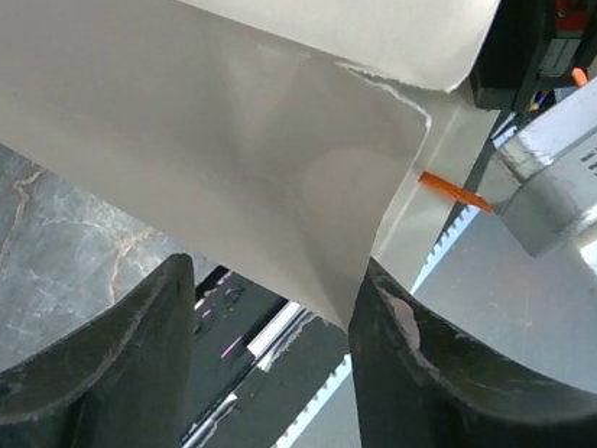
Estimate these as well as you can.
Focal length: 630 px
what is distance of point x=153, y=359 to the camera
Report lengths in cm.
9.2 cm
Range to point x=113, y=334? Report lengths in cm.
9.3 cm
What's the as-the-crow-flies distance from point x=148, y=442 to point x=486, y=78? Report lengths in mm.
160 mm
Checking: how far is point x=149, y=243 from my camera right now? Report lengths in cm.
35.5 cm
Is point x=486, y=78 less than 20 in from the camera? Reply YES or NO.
YES
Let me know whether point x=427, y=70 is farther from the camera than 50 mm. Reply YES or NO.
YES
